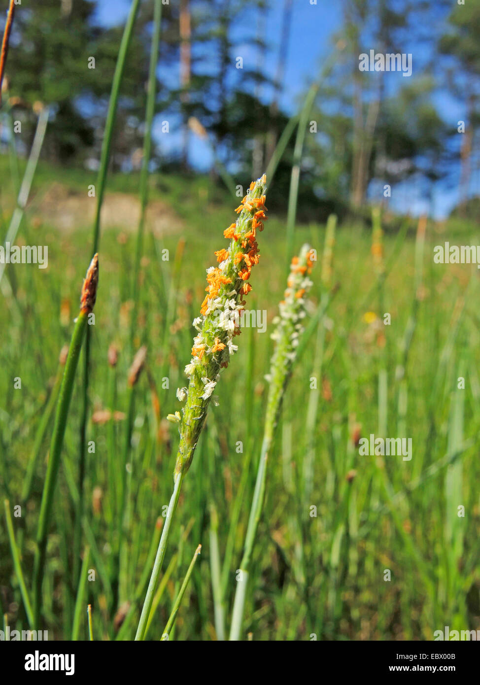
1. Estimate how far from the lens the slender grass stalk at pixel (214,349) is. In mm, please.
103 millimeters
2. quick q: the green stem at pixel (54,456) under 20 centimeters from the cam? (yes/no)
yes
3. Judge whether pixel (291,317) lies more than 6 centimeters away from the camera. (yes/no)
yes
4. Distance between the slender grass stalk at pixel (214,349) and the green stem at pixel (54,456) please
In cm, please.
4.0 centimeters
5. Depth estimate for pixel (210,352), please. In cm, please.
10.5 centimeters
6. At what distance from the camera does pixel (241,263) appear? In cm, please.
10.3 centimeters
